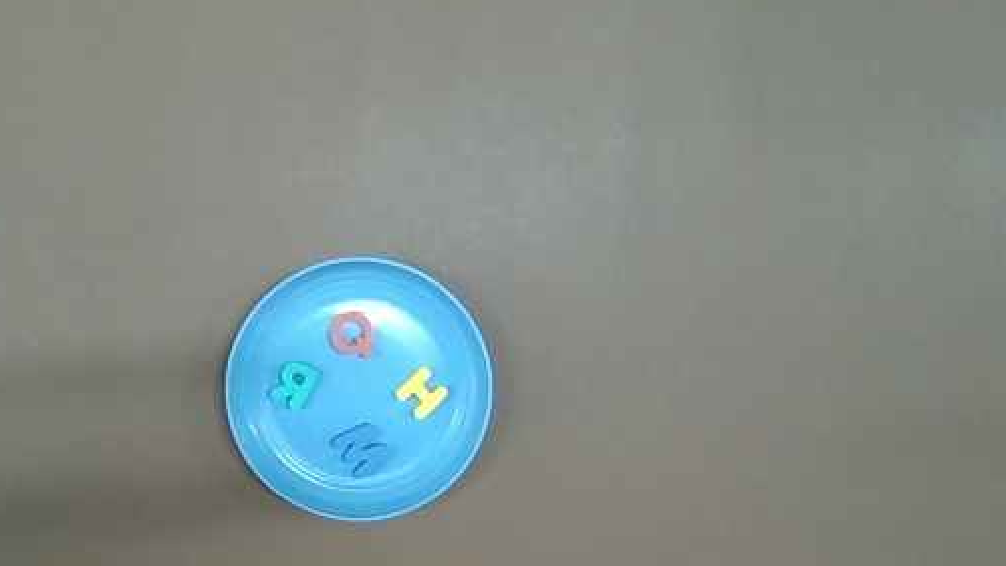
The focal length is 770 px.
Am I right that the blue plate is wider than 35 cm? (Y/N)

N.

